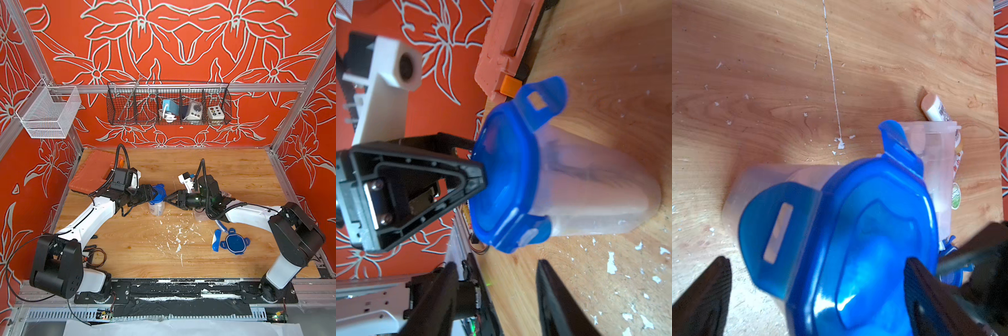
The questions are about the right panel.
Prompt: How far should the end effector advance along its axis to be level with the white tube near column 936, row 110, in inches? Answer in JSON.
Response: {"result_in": 11.1}

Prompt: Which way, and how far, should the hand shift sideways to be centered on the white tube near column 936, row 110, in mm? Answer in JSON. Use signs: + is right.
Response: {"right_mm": 184}

